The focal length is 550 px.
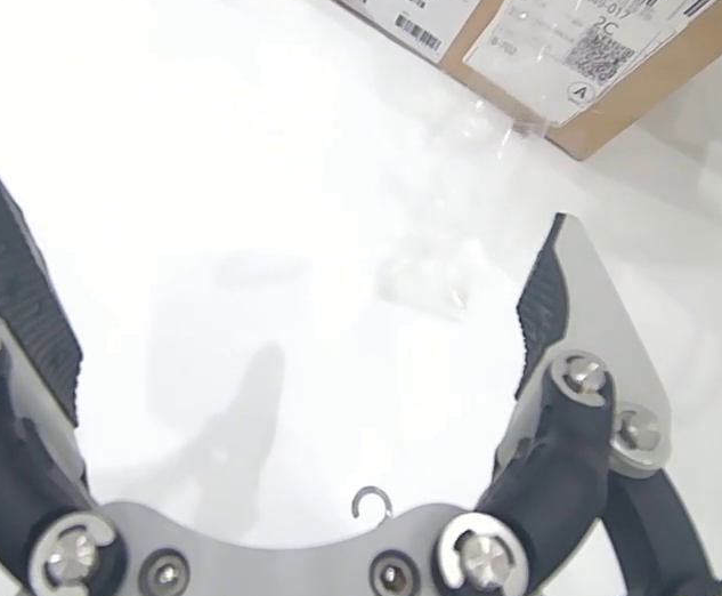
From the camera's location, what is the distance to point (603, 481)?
0.082 meters

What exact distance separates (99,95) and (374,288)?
19.0 centimetres

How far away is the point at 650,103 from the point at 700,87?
0.533ft

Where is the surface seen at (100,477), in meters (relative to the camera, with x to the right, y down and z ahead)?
(-0.112, 0.078, 0.237)

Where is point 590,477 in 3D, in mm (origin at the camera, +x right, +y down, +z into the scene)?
(29, 23, 80)

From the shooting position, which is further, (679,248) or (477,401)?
(679,248)

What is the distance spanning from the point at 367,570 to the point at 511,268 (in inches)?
10.99

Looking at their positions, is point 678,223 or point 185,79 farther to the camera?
point 678,223

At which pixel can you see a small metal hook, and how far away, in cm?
[373, 500], 27.0 cm

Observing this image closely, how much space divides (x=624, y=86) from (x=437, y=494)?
233 mm

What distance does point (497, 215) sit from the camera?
13.18 inches

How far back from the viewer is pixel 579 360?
0.309ft

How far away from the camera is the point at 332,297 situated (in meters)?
0.291

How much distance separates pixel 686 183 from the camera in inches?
15.16

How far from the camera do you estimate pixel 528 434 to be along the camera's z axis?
89mm

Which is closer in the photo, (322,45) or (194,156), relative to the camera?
(194,156)

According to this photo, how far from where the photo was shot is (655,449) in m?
0.091

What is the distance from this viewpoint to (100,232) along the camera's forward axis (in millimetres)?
263
